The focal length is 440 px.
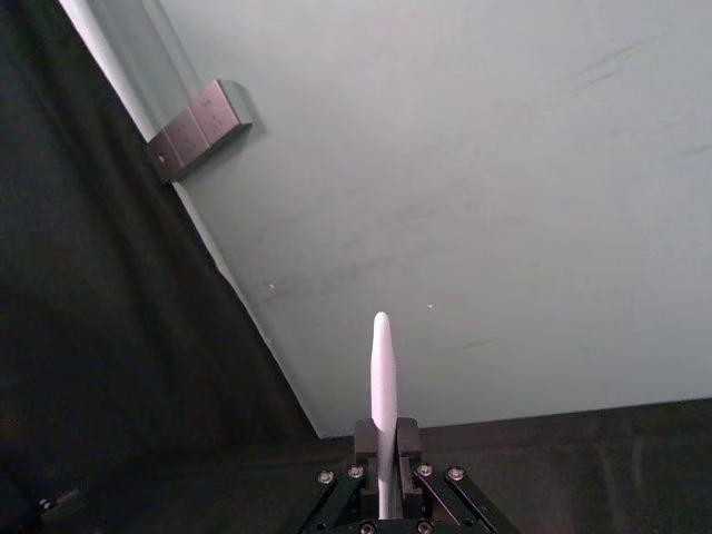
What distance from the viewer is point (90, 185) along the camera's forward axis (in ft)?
2.914

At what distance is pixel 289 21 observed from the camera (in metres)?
0.726

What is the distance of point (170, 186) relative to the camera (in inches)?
37.95

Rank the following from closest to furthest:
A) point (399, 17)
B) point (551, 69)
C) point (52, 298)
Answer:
point (551, 69)
point (399, 17)
point (52, 298)

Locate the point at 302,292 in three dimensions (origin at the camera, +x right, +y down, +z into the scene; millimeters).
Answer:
(-112, 50, 925)

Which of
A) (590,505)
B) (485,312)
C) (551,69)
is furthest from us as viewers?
(485,312)

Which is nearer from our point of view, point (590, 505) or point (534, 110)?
point (590, 505)

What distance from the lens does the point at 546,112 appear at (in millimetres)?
606

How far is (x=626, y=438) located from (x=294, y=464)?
374 millimetres

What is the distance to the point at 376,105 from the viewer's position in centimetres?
71.1

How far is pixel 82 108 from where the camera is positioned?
35.05 inches

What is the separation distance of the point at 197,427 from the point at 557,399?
0.727 metres

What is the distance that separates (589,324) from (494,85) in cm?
39.1

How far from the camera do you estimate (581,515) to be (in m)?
0.305

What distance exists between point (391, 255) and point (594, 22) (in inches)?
17.59

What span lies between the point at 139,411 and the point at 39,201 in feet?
1.495

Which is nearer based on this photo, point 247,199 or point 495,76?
point 495,76

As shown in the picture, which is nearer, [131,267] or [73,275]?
[73,275]

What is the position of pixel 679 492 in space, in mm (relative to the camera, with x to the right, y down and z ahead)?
(214, 148, 288)

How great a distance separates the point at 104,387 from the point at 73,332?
0.124m

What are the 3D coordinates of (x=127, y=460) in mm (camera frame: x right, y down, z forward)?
(-457, 384, 870)

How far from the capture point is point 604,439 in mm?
355

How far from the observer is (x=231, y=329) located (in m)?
0.967
